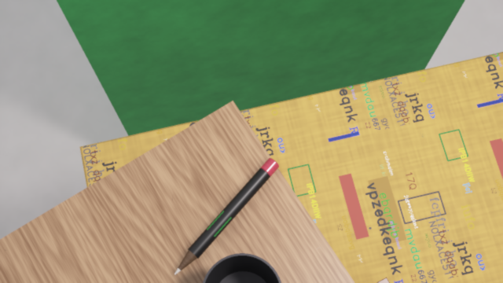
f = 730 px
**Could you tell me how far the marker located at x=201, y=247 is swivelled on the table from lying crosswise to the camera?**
49°

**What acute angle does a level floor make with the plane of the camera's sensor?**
17°

